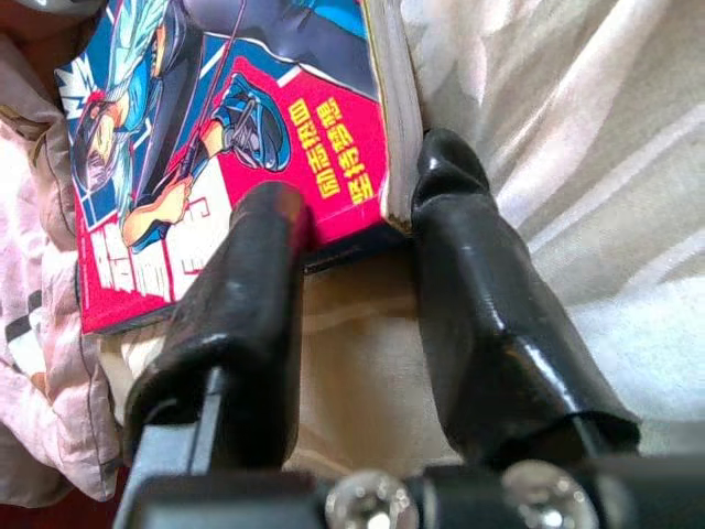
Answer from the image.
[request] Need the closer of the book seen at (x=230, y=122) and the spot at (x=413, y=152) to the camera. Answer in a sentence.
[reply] Of the two, the book seen at (x=230, y=122) and the spot at (x=413, y=152), the one nearest the camera is the spot at (x=413, y=152).
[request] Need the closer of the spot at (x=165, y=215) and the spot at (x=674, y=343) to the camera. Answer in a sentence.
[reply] Of the two, the spot at (x=165, y=215) and the spot at (x=674, y=343), the one nearest the camera is the spot at (x=674, y=343).
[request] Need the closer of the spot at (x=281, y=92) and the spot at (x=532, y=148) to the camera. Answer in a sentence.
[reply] Of the two, the spot at (x=281, y=92) and the spot at (x=532, y=148), the one nearest the camera is the spot at (x=532, y=148).
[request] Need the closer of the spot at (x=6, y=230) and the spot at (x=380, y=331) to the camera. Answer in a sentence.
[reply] Of the two, the spot at (x=6, y=230) and the spot at (x=380, y=331), the one nearest the camera is the spot at (x=380, y=331).
